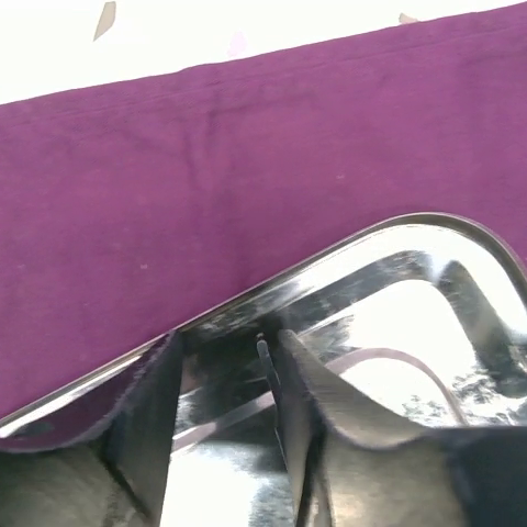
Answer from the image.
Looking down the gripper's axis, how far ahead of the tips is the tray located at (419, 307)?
0.5 cm.
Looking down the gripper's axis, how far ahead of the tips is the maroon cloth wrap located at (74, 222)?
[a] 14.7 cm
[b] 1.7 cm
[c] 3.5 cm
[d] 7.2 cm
[c]
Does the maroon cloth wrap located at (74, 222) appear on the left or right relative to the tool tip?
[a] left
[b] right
[a]
